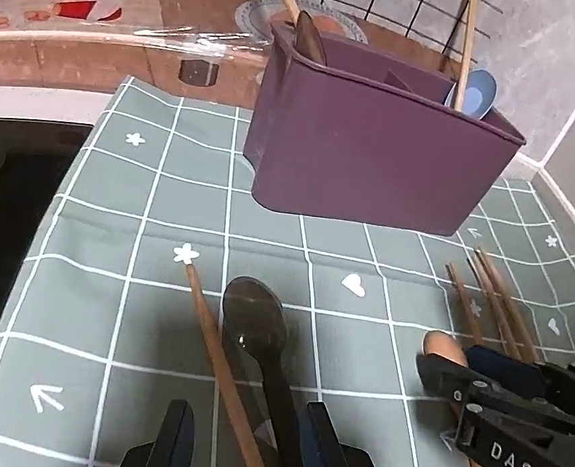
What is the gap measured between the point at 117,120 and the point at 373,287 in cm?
21.4

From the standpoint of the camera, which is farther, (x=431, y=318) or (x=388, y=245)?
(x=388, y=245)

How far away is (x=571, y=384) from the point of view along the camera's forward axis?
165 millimetres

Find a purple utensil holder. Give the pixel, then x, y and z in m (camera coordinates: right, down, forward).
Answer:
(370,153), at (0.053, -0.051, 0.254)

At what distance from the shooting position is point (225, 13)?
0.317m

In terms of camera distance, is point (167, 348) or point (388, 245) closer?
point (167, 348)

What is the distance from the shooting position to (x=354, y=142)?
0.246 m

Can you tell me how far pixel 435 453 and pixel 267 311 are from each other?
0.116m

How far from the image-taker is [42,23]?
293mm

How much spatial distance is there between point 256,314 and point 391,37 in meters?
0.281

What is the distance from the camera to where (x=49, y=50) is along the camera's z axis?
30.1cm

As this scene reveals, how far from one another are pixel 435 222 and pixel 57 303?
272 mm

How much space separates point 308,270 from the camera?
241 mm

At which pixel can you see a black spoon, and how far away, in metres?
(263, 341), 0.196 metres

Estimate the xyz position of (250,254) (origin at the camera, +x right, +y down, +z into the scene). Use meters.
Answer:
(-0.021, 0.012, 0.236)

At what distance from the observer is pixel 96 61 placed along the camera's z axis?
0.318 metres

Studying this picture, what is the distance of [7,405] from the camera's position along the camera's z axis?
12.5 cm

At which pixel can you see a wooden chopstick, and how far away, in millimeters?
(250,455), 151 millimeters

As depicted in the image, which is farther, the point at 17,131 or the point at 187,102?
the point at 187,102

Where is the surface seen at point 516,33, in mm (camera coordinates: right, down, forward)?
(226, -205, 326)

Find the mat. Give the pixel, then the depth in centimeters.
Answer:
(122, 227), 22.0 centimeters
